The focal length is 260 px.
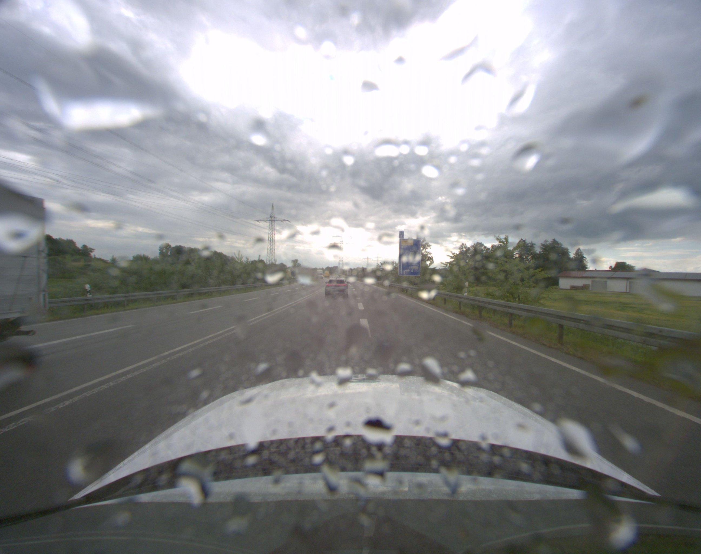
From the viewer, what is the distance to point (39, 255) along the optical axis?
221 inches

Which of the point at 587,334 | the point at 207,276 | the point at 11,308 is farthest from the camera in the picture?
the point at 207,276

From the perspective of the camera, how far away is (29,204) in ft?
17.9

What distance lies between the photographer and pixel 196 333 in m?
7.37

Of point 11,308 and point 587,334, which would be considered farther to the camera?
point 587,334

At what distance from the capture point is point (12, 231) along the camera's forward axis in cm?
522

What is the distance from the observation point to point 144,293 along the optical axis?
15.0 meters

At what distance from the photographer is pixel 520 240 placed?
18261mm

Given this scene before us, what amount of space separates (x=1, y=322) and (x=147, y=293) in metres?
11.2

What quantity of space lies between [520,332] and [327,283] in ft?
52.3

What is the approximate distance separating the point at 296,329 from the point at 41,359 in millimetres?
5128

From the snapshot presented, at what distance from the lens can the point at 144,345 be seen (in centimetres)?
612

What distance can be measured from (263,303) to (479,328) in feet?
41.0

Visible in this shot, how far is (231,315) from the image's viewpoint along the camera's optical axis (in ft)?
36.2

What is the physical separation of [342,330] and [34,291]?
6836mm

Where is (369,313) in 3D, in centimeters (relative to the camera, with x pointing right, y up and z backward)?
(61, -161, -1134)

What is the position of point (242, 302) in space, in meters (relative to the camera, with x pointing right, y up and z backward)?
(-7.06, -1.70, -16.46)

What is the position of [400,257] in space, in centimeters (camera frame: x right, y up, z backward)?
(566, 217, -3310)

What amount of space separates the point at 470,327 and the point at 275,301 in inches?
519

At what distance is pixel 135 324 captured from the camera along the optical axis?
8994mm

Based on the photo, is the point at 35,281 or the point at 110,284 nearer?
the point at 35,281

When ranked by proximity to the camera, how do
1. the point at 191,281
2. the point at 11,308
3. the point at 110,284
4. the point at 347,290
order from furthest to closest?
the point at 191,281 → the point at 347,290 → the point at 110,284 → the point at 11,308

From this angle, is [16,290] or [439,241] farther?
[439,241]
